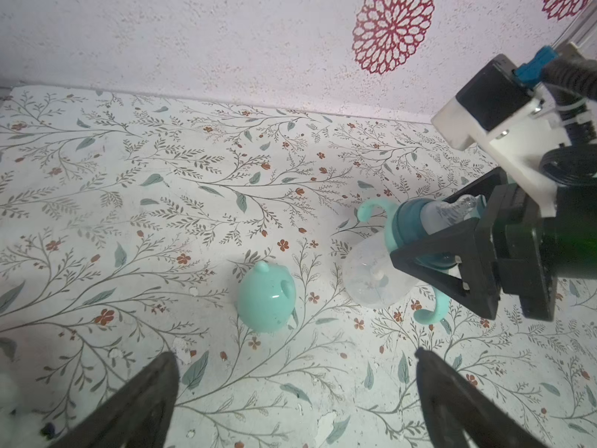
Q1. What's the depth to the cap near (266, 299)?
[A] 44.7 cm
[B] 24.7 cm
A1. B

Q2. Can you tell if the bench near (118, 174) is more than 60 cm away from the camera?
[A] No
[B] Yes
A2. A

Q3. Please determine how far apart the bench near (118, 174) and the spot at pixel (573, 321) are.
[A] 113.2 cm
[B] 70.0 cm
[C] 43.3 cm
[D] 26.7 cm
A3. B

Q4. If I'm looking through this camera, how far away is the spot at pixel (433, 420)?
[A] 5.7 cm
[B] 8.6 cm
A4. B

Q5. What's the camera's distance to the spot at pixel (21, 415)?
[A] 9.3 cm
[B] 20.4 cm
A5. B

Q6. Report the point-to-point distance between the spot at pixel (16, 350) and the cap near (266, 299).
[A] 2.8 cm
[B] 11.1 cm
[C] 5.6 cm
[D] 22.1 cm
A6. D

